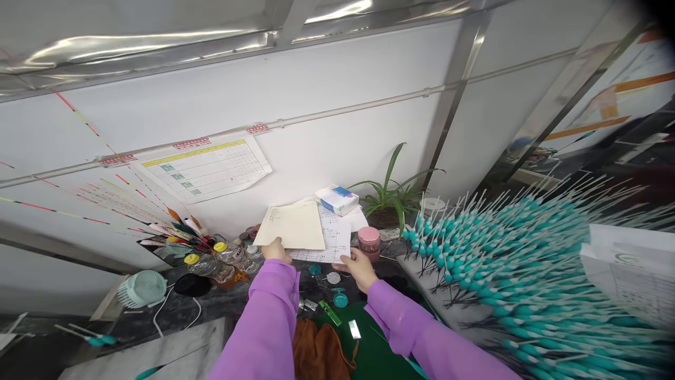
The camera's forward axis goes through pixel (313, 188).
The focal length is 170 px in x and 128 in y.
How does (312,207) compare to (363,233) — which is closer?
(363,233)

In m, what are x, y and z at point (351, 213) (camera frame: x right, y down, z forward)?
(0.129, 0.110, 0.564)

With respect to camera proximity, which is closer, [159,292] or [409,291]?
[409,291]

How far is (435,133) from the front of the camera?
21.69 inches

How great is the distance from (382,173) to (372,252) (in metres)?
0.370

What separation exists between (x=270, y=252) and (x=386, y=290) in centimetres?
24.3

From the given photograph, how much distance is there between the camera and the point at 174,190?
19.05 inches

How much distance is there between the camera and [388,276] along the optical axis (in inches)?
19.48

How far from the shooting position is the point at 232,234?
69.3 cm

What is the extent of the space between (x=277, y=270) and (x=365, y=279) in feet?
0.581

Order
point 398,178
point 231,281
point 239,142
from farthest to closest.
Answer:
point 398,178 > point 231,281 > point 239,142

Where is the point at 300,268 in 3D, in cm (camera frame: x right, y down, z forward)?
(-4.2, 37.0, 58.6)

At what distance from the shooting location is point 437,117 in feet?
1.707

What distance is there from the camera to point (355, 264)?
36.9cm

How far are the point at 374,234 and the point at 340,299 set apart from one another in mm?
261

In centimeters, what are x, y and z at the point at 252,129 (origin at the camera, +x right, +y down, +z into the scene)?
(-14.8, -19.2, 41.0)

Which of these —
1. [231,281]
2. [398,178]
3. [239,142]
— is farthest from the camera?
[398,178]

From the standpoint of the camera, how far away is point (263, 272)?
31.7 cm

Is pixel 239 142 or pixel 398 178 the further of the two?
pixel 398 178

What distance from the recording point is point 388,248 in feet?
1.977

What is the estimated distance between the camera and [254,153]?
18.05 inches

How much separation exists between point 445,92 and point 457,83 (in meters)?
0.043

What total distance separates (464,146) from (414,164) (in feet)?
0.690
